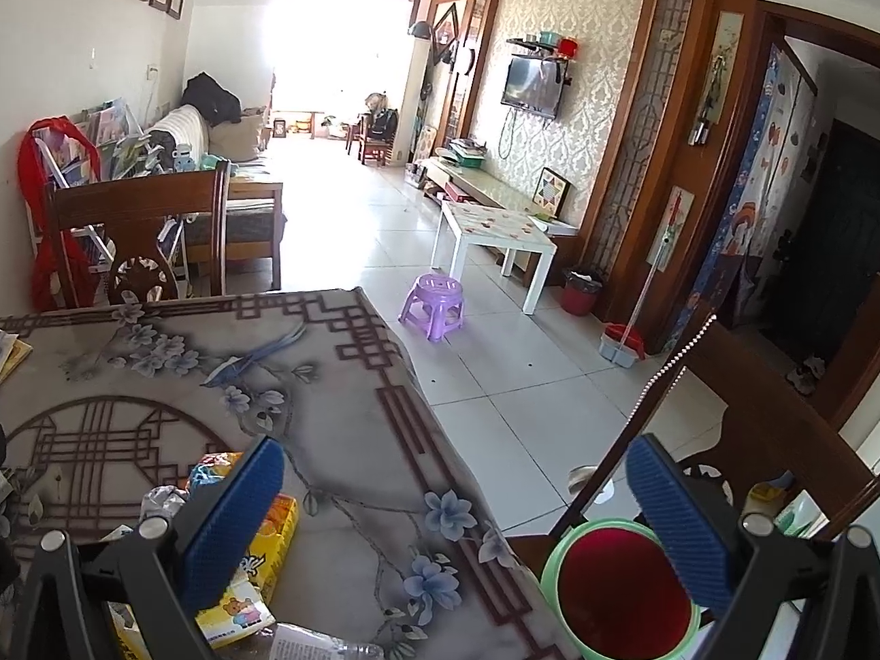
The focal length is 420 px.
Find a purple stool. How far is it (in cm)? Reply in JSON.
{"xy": [440, 292], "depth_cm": 194.5}
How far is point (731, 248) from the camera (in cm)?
215.9
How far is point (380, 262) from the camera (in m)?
2.56
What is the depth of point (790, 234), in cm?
260.9
